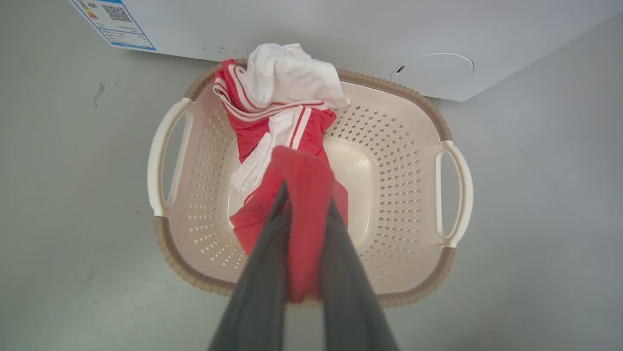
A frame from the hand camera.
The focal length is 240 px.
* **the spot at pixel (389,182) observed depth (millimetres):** 370
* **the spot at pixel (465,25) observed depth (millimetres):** 275
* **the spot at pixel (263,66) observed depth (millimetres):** 269
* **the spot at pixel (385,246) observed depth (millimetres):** 326
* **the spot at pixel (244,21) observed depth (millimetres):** 306
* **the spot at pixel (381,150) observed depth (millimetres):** 384
